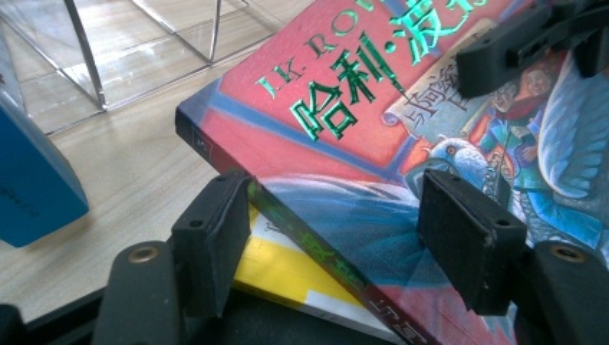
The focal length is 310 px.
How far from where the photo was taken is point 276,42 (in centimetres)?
12.5

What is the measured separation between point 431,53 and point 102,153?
0.17 metres

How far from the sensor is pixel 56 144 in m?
0.16

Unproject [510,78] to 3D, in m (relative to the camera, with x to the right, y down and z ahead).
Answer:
(0.086, -0.040, 0.130)

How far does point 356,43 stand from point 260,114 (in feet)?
0.23

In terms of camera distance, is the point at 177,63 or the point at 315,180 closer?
the point at 315,180

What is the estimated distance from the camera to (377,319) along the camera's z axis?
4.44 inches

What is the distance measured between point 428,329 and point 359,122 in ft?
0.25

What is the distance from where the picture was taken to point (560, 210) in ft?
0.44

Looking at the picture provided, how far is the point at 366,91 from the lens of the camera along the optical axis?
133 mm

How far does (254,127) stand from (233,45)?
176 mm

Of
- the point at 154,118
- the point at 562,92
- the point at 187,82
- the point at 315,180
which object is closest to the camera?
the point at 315,180

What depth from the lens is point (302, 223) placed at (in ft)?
0.30

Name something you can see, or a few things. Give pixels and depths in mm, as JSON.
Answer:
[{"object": "yellow book", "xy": [287, 276], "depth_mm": 113}]

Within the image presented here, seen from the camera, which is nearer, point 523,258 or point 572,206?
point 523,258

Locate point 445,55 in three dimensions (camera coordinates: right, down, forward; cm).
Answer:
(6.4, -5.3, 14.0)

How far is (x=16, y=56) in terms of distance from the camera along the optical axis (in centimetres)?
18.2

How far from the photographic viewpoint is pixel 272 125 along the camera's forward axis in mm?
101
